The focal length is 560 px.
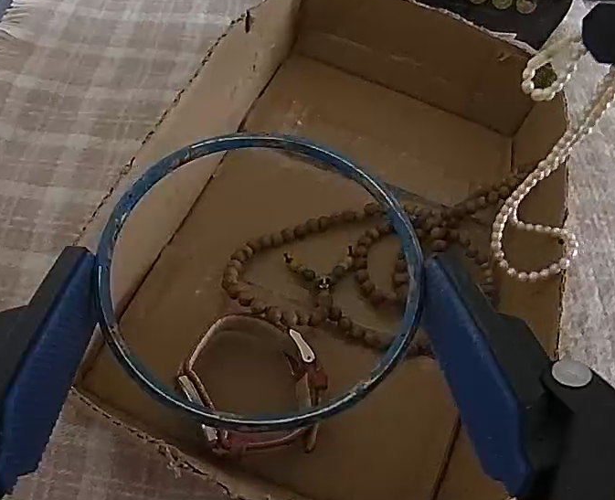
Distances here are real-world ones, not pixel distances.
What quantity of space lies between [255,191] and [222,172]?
0.80 inches

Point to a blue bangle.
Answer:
[255,147]

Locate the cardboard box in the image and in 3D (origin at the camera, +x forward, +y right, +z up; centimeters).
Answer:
[369,49], at (32.6, 3.9, 12.0)

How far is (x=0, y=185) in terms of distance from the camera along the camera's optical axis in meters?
0.260

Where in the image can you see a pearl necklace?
(538,177)

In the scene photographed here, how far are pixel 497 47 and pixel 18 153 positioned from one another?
0.903 ft

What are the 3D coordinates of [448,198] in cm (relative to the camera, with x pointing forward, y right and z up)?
(29.9, 7.6, 2.6)

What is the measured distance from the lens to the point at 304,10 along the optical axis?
316 millimetres

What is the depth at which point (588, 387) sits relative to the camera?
0.253ft

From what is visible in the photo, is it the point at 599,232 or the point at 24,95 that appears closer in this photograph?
the point at 24,95

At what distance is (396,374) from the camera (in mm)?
245

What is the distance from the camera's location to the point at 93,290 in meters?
0.111

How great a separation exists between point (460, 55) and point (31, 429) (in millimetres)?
300

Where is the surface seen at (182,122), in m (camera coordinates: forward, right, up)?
(0.237, -0.055, 0.055)

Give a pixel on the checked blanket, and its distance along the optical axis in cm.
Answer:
(109, 49), 33.0 cm

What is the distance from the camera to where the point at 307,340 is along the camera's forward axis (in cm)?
24.7

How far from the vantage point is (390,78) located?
0.334 m

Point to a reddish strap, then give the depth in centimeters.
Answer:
(255,383), 23.1 centimeters

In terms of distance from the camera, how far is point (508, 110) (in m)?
0.321

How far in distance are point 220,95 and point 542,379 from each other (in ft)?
0.737

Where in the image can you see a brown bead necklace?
(346,260)

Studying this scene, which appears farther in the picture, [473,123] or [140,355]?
[473,123]

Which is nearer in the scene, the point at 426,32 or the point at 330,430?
the point at 330,430
